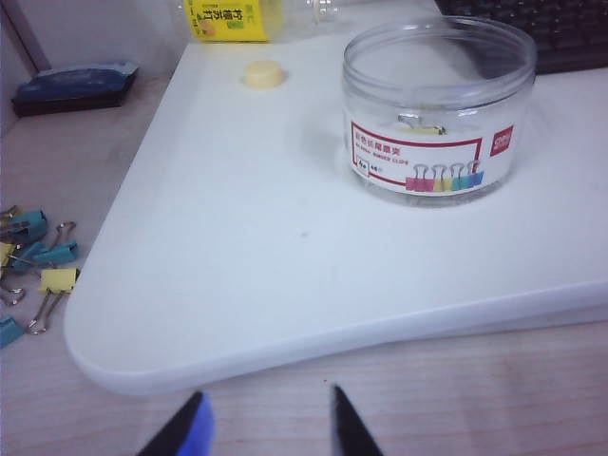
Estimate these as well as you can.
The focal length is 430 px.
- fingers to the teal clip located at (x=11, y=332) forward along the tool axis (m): 0.136
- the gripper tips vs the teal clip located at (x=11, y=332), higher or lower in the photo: lower
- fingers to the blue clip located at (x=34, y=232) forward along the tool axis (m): 0.222
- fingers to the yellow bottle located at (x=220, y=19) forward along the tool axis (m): 0.421
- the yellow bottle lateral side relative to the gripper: left
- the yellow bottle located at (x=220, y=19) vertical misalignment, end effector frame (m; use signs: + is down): -0.053
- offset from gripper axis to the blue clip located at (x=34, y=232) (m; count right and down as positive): (-0.205, 0.083)
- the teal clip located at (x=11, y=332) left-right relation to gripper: left
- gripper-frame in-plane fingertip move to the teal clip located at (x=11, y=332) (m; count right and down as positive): (-0.177, 0.106)
